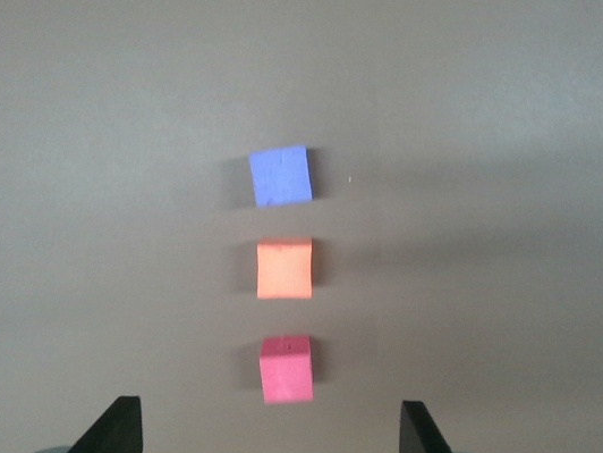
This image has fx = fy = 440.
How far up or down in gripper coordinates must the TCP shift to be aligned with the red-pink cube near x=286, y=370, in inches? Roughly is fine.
Move 4 in down.
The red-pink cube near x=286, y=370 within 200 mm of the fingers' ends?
no
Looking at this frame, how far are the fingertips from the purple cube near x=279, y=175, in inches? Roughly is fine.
Estimated at 14 in.
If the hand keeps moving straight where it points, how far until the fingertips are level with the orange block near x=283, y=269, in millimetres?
338 mm from the fingertips.
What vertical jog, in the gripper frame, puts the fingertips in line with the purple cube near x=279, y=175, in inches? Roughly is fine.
It's 5 in up.
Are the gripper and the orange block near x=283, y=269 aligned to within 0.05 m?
yes
